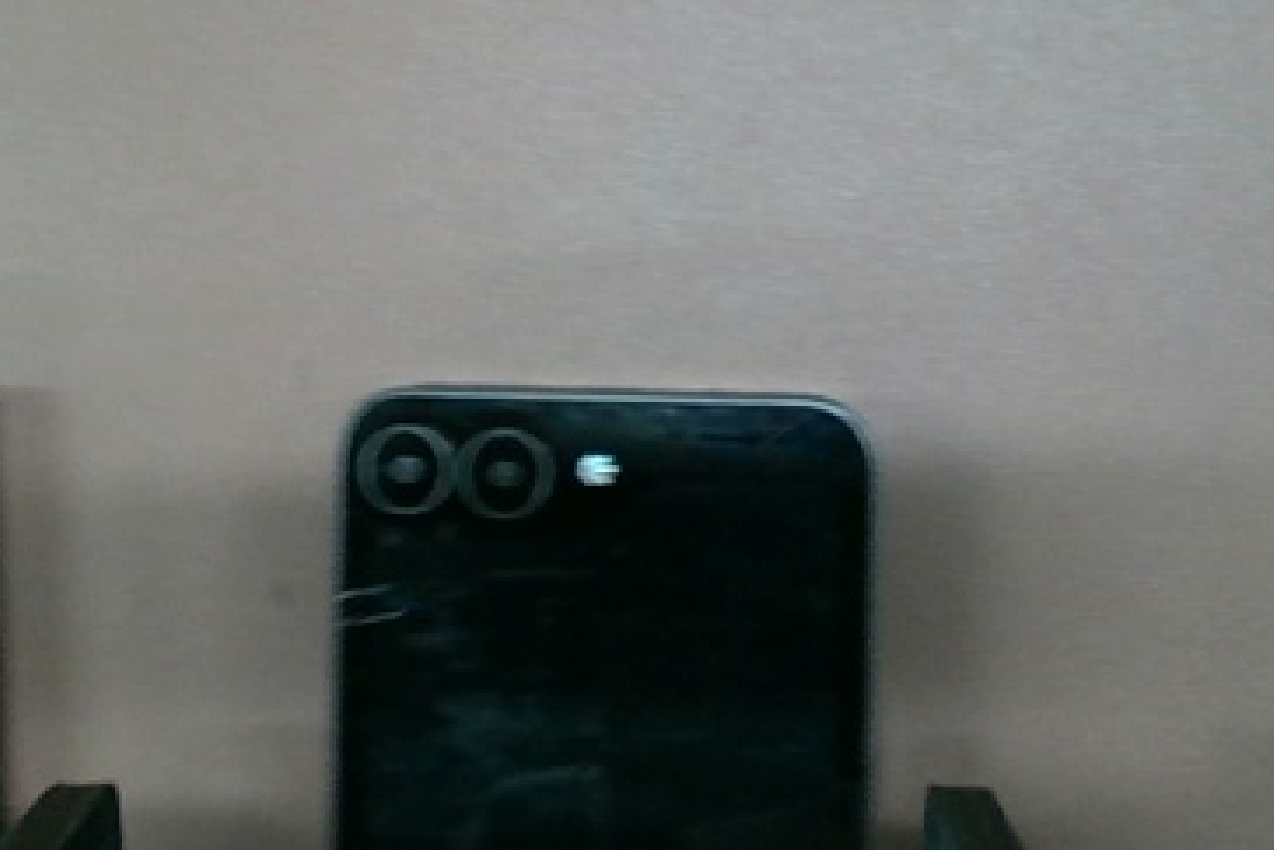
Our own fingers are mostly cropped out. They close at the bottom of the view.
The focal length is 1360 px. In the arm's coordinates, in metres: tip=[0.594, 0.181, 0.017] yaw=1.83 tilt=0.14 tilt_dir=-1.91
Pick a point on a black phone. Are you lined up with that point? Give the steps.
Black phone: pixel (603, 715)
Going straight down, the gripper lands at: (543, 778)
Error right in the image: about 0.008 m
Error up in the image: about 0.008 m
Image right, in the arm's axes = (cos(yaw), sin(yaw)) = (cos(1.83), sin(1.83)) = (-0.256, 0.967)
Image up, in the arm's axes = (-sin(yaw), cos(yaw)) = (-0.967, -0.256)
Move = error right * image right + error up * image up = 0.008 * (-0.256, 0.967) + 0.008 * (-0.967, -0.256) = (-0.010, 0.006) m
New position = tip + move = (0.594, 0.181) + (-0.010, 0.006) = (0.584, 0.187) m
Distance to move = sqrt((-0.010)^2 + 0.006^2) = 0.012 m
Lined up (within 0.02 m)? 0.012 < 0.02, so yes
